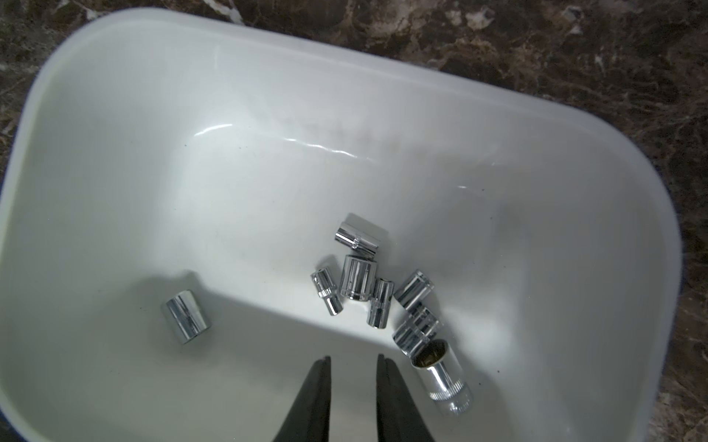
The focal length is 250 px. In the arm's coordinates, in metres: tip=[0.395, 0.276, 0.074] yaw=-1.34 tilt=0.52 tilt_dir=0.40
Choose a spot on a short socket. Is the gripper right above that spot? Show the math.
Short socket: pixel (360, 269)
Where the gripper would land: (361, 319)
Gap right in the image ≈ 0.001 m
Gap up in the image ≈ 0.029 m
Image right, in the arm's axes = (cos(yaw), sin(yaw)) = (cos(-1.34), sin(-1.34)) = (0.229, -0.973)
Image up, in the arm's axes = (-sin(yaw), cos(yaw)) = (0.973, 0.229)
Move = gap right * image right + gap up * image up = 0.001 * (0.229, -0.973) + 0.029 * (0.973, 0.229) = (0.028, 0.006) m
Target = tip + move = (0.395, 0.276) + (0.028, 0.006) = (0.423, 0.282) m
Length of the move = sqrt(0.028^2 + 0.006^2) = 0.029 m
Lined up (within 0.02 m)? 0.029 >= 0.02, so no
